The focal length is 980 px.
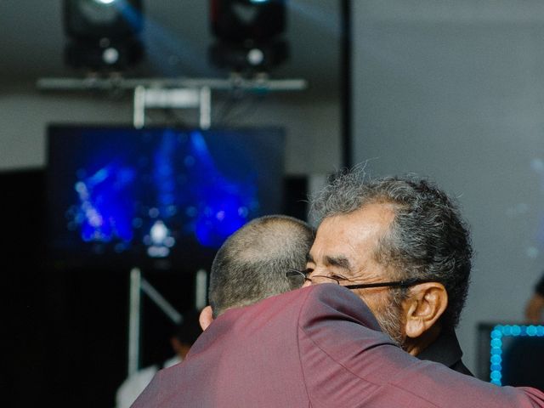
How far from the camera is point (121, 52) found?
12.9 ft

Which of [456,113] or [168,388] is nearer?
[168,388]

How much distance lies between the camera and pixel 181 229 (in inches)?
169

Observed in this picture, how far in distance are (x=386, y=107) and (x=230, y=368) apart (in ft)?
9.14

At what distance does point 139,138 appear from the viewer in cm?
438

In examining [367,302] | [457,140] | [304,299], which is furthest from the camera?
[457,140]

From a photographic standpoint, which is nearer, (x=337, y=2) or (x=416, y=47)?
(x=416, y=47)

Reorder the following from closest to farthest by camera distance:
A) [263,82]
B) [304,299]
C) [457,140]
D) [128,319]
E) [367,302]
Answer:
[304,299] < [367,302] < [457,140] < [263,82] < [128,319]

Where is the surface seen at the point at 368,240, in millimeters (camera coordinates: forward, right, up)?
(1347, 132, -50)

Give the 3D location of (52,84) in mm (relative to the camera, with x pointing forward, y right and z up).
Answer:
(5812, -1302, 708)

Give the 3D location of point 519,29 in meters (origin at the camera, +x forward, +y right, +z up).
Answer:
(3.47, 0.88, 0.62)

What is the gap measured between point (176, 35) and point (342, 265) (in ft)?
14.0

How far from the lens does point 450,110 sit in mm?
3527

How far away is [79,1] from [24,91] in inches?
111

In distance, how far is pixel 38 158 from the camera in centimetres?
661

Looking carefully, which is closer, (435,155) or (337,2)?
(435,155)

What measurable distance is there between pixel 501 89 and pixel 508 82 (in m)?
0.04

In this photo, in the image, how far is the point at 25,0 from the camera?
4824mm

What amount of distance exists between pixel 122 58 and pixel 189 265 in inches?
36.5

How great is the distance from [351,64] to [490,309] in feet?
3.38

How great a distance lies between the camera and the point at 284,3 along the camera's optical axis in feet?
12.3

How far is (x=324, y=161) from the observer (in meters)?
7.03

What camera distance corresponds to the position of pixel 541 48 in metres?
3.44
